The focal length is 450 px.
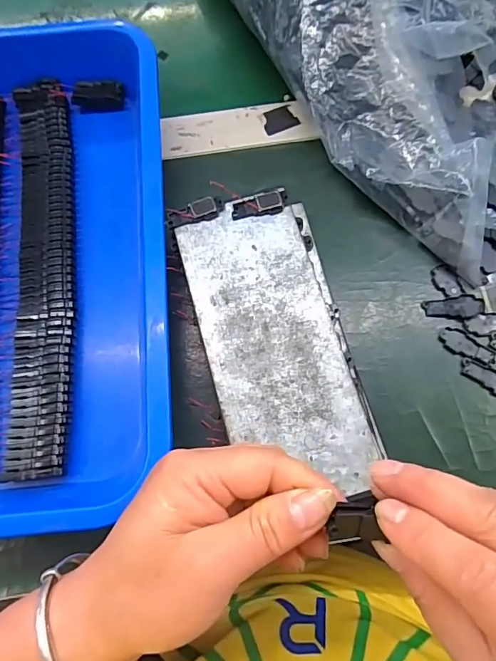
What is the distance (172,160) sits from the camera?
1.174 ft

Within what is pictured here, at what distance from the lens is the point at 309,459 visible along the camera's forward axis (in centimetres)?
25.5

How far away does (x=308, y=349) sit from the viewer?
0.901 feet

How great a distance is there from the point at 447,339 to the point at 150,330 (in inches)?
7.90

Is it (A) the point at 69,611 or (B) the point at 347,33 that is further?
(B) the point at 347,33

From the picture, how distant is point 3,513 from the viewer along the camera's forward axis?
25.2 cm

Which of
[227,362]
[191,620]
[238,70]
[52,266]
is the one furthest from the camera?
[238,70]

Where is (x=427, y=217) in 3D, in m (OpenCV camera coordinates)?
(0.134, -0.084, 0.338)

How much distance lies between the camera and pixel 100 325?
0.327 meters

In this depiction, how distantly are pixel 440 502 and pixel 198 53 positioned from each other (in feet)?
1.360

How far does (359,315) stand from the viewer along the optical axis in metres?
0.322

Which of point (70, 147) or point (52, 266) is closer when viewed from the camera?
point (52, 266)

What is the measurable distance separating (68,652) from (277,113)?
1.237 feet

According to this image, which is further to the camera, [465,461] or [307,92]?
[307,92]

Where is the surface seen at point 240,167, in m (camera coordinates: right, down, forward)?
(-0.006, -0.131, 0.362)

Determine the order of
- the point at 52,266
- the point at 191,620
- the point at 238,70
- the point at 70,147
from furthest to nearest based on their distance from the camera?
1. the point at 238,70
2. the point at 70,147
3. the point at 52,266
4. the point at 191,620

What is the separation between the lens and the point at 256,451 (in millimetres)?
189

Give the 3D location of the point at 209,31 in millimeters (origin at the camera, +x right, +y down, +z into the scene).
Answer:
(-35, -273, 414)

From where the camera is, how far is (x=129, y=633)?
0.552 ft

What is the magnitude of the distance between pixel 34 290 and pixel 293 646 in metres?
0.279

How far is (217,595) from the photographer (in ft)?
0.549

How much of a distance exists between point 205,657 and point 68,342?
0.210m

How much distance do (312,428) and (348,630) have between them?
130 millimetres
